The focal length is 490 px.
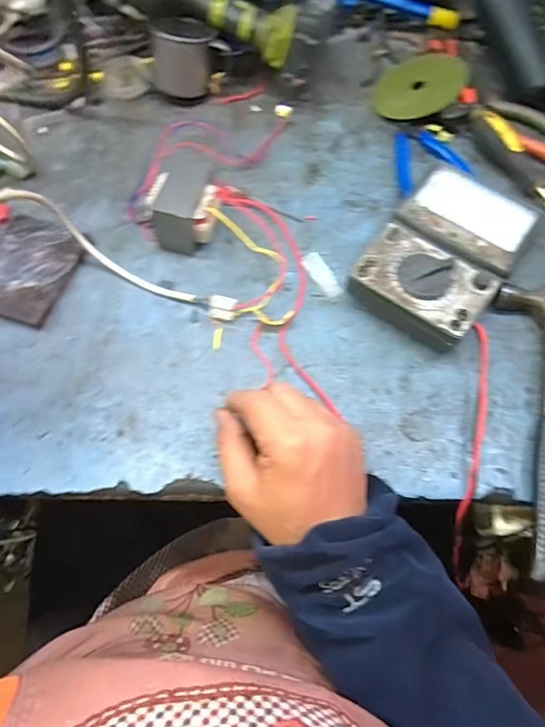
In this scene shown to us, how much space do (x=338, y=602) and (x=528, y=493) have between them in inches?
6.79

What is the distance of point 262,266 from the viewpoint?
0.465 metres

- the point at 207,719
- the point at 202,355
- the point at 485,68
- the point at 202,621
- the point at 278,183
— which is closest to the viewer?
the point at 207,719

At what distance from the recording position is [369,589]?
0.319 m

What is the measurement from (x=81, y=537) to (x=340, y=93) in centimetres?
65.2

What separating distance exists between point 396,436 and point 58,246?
0.354m

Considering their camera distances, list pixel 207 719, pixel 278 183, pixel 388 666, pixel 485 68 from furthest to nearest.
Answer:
1. pixel 485 68
2. pixel 278 183
3. pixel 388 666
4. pixel 207 719

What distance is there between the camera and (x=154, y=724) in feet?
0.719

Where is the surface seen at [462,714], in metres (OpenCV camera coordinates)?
(0.118, 0.218, 0.302)

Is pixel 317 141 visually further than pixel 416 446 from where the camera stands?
Yes

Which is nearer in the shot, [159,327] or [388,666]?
[388,666]

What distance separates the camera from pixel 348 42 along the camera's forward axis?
0.613 m

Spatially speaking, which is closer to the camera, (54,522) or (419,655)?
(419,655)

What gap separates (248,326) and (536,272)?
0.283 metres

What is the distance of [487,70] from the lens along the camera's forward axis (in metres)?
0.601

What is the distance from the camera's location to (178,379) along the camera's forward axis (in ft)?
1.366

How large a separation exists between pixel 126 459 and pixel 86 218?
9.92 inches

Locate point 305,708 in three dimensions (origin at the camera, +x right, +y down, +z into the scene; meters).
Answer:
(0.016, 0.164, 0.231)

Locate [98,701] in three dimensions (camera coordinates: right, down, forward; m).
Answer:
(-0.085, 0.165, 0.236)

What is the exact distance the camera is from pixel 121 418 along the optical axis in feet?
1.314

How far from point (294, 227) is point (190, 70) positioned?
0.225 meters

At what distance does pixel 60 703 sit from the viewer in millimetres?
239

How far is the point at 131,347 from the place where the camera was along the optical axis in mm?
429
